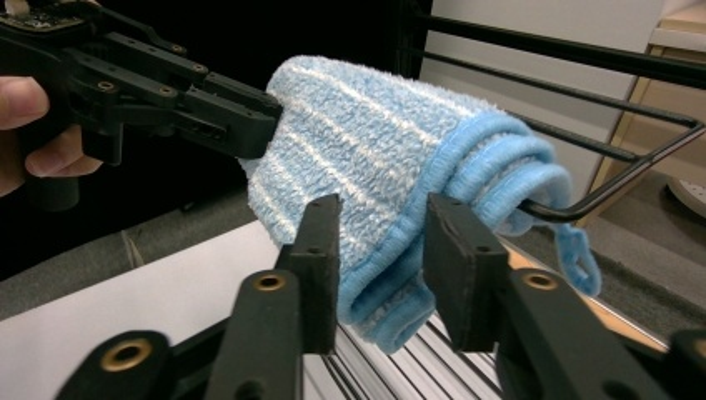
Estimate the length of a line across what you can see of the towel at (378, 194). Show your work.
Real span ≈ 11.8 cm
Edges: (266, 227), (550, 145)
Span in the image = √((550 − 266)² + (227 − 145)²) = 296 px
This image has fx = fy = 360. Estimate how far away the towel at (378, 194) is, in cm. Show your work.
Depth = focal length × real span / span in the image = 360 × 11.8 / 296 = 14.4 cm
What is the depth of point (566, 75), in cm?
119.6
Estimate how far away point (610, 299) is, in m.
1.125
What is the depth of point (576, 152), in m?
1.260
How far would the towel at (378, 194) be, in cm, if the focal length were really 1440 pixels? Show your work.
Depth = focal length × real span / span in the image = 1440 × 11.8 / 296 = 57.4 cm
